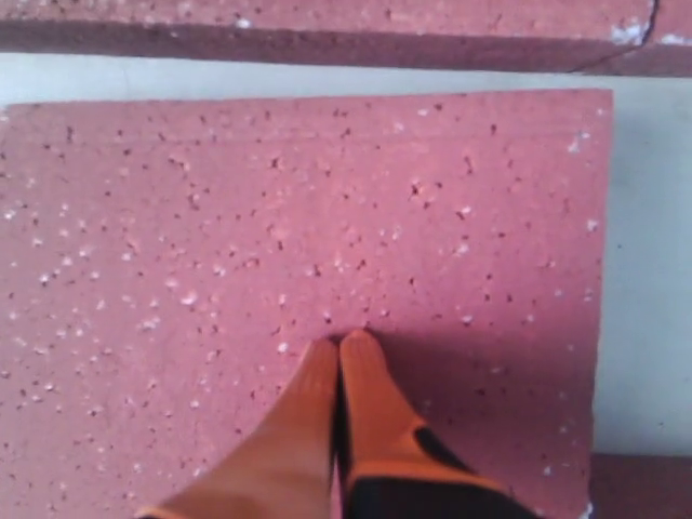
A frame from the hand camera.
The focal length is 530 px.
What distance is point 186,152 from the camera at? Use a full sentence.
From where the picture was taken, point 186,152 is about 11.4 cm away.
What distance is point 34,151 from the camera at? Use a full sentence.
From where the picture was taken, point 34,151 is about 11.5 cm away.
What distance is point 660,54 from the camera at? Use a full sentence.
From where the picture was taken, point 660,54 is about 11.8 cm away.
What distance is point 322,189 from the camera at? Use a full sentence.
From where the picture was taken, point 322,189 is about 11.5 cm away.
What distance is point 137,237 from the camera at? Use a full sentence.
From where the picture was taken, point 137,237 is about 11.7 cm away.
